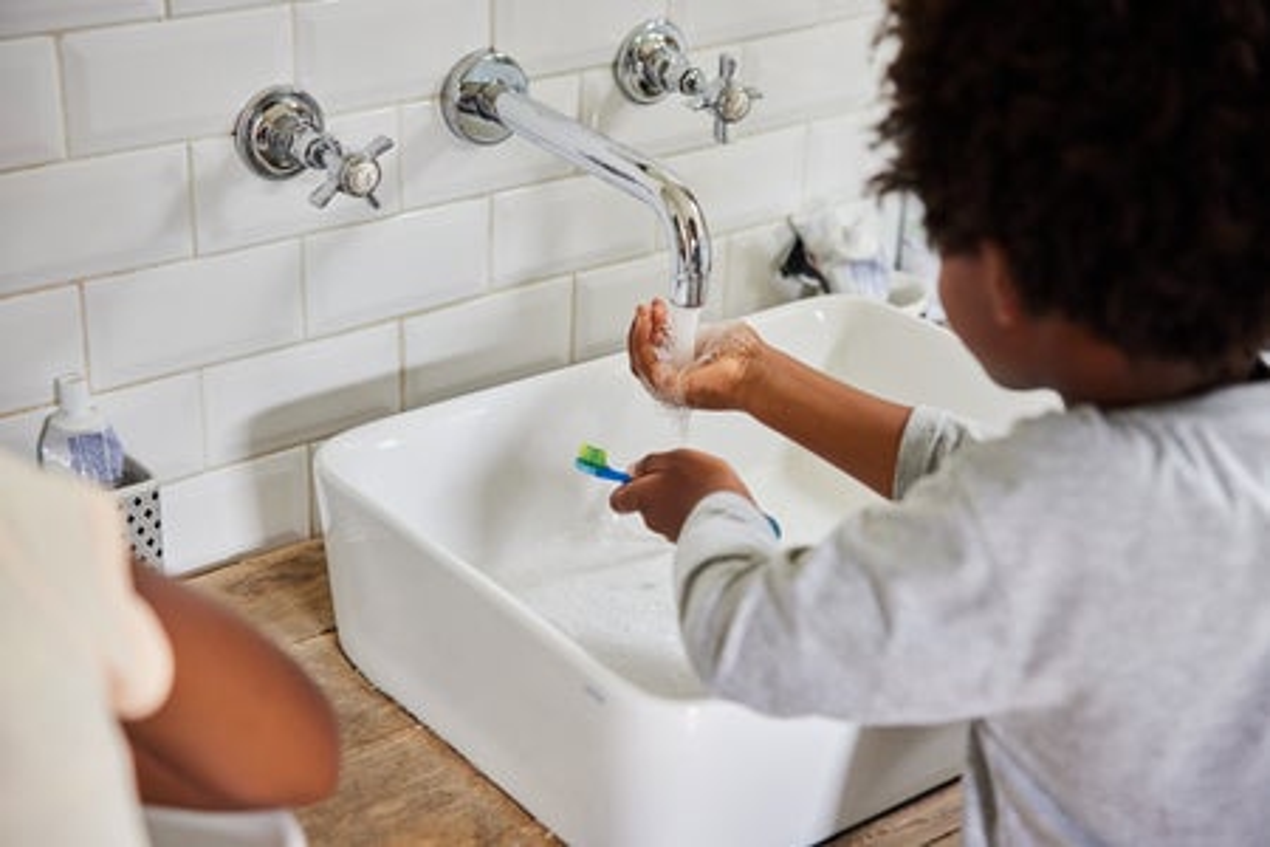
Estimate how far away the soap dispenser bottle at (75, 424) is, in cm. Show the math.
Edges: (80, 375), (80, 476)
Real size ~ 6.2 cm
Size in pixels = 476 - 375 = 101 px
Focal length ~ 1930 px
Depth = focal length * real size / size in pixels = 1930 * 6.2 / 101 = 118.5 cm
